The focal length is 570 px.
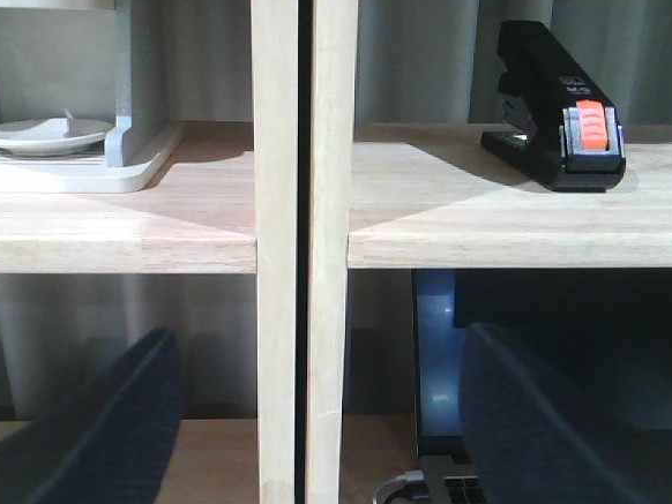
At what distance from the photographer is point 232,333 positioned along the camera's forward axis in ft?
2.30

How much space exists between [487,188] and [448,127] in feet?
0.62

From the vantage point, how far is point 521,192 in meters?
0.34

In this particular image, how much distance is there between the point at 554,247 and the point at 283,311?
0.434 feet

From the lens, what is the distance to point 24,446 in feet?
0.24

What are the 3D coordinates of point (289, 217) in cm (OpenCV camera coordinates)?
(-2.1, -1.5, 24.8)

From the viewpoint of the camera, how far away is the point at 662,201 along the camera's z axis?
0.33 meters

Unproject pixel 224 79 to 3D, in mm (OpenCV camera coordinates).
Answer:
(-119, -185, 598)

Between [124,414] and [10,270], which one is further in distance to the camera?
[10,270]

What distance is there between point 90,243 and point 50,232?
0.82 inches

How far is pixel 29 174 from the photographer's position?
1.049 ft

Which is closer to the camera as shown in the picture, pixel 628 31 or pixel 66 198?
pixel 66 198

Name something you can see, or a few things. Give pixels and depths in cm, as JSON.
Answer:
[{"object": "stapler", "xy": [561, 108], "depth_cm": 33.5}, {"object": "pale dish", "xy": [45, 135], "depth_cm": 35.8}]

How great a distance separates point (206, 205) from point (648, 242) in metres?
0.22

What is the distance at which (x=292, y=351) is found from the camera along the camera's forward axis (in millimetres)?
274

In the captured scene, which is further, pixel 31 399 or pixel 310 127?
pixel 31 399

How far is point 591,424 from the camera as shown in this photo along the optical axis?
0.299 ft

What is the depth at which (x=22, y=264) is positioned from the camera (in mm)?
254
